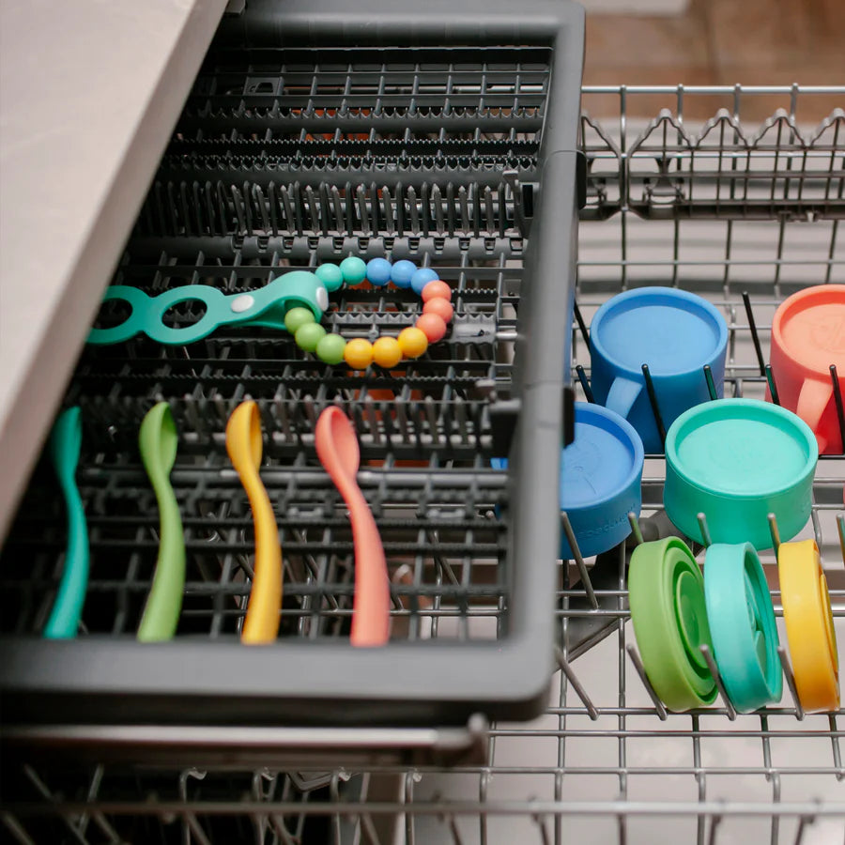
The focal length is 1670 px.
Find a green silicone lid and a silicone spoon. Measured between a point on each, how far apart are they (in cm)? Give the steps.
Green silicone lid: at (671, 622), depth: about 82.4 cm
Silicone spoon: at (264, 526), depth: about 74.9 cm
Offset across the image: about 20.0 cm
Depth offset = 82.4 - 74.9 = 7.5 cm
Distance = sqrt(offset across the image^2 + depth offset^2) = sqrt(20.0^2 + 7.5^2) = 21.4 cm
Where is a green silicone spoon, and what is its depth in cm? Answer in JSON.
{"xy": [168, 531], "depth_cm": 75.0}
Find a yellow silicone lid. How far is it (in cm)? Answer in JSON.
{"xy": [809, 624], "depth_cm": 82.2}
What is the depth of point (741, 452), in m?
0.92
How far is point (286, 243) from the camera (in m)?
0.89
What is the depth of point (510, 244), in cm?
87.9
